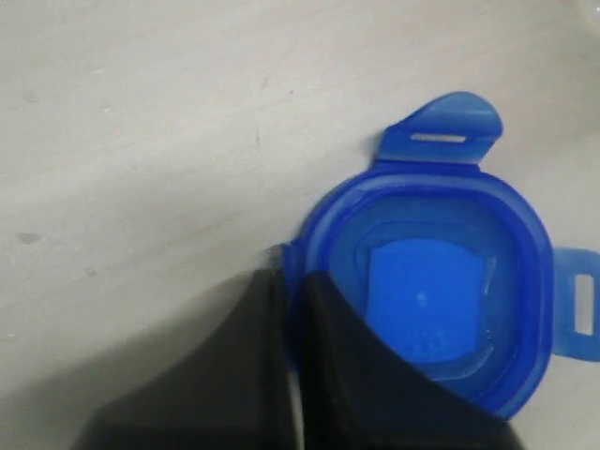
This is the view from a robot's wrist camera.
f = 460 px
[request] How far back from the lens is pixel [559, 208] in cm?
[reply] 15.4 cm
[request] What distance is pixel [140, 42] from the camera at in cm?
[reply] 13.1 cm
[request] Can you estimate how far pixel [21, 93] is from pixel [411, 217] in cm?
[reply] 11.5 cm
[request] Let me know the depth of pixel [509, 179]. Use cm.
[reply] 15.0 cm
[request] Depth of pixel [411, 217] from the viewer in cm?
[reply] 14.1 cm
[request] Tell me the distance from the viewpoint to pixel [21, 93]. Use cm.
[reply] 12.5 cm
[request] From where this photo was taken, how far away is pixel [255, 35] in cm?
[reply] 13.6 cm
